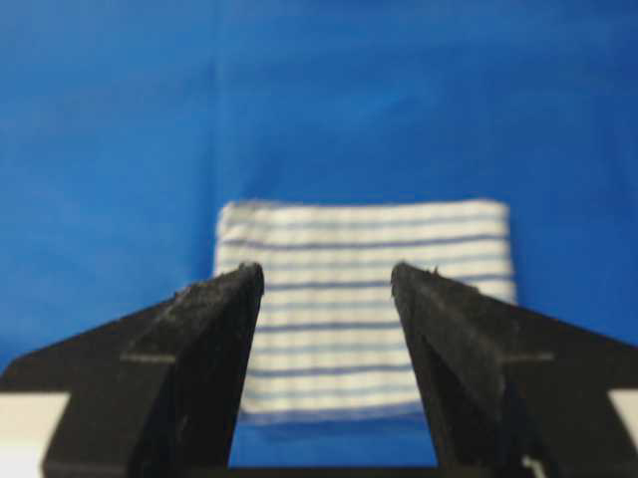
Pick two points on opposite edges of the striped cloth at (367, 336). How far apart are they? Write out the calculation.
Real size ≈ 13.4 cm
Edge pixels: (361, 205), (371, 419)
Size in pixels = √((371 - 361)² + (419 - 205)²) = 214 px
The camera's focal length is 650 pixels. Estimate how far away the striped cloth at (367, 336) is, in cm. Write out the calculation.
Depth = focal length · real size / size in pixels = 650 · 13.4 / 214 = 40.7 cm
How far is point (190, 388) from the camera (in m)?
0.094
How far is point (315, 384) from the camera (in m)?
0.362
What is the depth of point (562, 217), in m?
0.416
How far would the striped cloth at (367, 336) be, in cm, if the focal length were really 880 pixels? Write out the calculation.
Depth = focal length · real size / size in pixels = 880 · 13.4 / 214 = 55.1 cm
